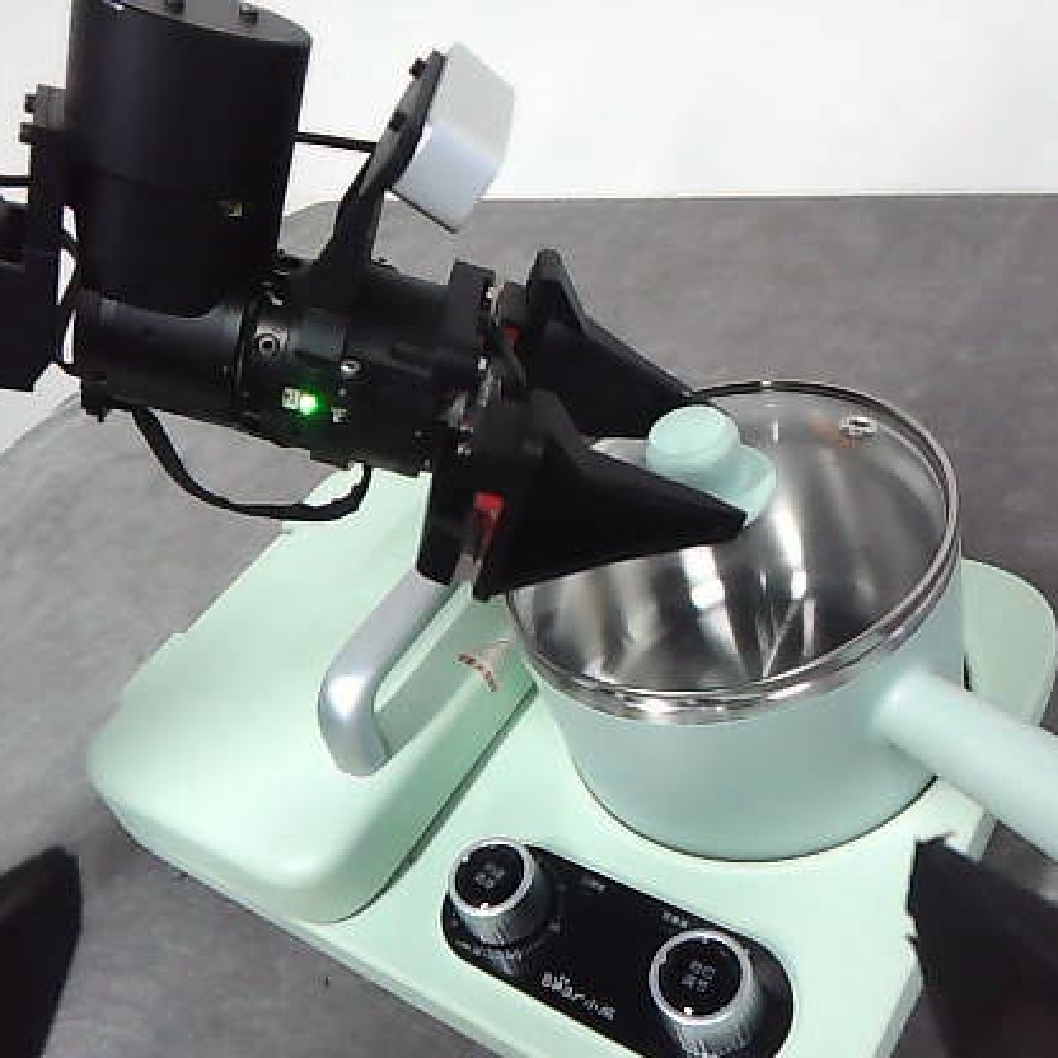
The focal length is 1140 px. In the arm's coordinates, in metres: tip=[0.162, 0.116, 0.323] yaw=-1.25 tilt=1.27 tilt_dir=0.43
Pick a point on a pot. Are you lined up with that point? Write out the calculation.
Pot: pixel (754, 693)
Spot straight below the gripper: below the image
Error right in the image ≈ 0.026 m
Error up in the image ≈ 0.170 m
Image right, in the arm's axes = (cos(yaw), sin(yaw)) = (cos(-1.25), sin(-1.25)) = (0.315, -0.949)
Image up, in the arm's axes = (-sin(yaw), cos(yaw)) = (0.949, 0.315)
Move = error right * image right + error up * image up = 0.026 * (0.315, -0.949) + 0.170 * (0.949, 0.315) = (0.170, 0.029) m
Goal = tip + move = (0.162, 0.116) + (0.170, 0.029) = (0.332, 0.145) m
Distance to move = sqrt(0.170^2 + 0.029^2) = 0.172 m
Lined up (within 0.02 m)? 0.172 >= 0.02, so no
